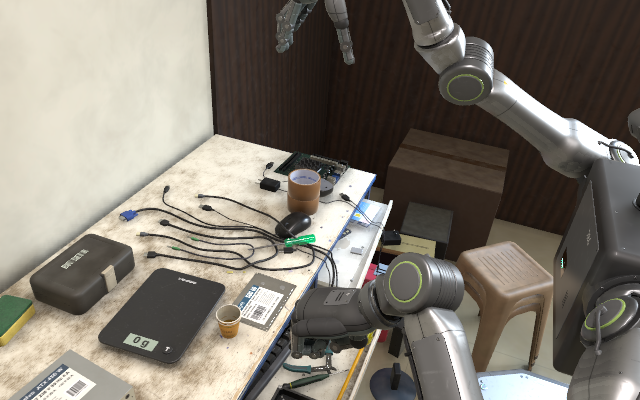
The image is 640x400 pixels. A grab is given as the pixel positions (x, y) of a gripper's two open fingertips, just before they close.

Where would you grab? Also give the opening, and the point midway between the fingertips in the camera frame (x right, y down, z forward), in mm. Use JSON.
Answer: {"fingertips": [[211, 326], [246, 323]], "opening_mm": 67, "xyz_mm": [-177, 242, 981]}

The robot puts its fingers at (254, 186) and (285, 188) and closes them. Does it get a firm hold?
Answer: Yes

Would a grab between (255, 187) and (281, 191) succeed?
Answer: Yes

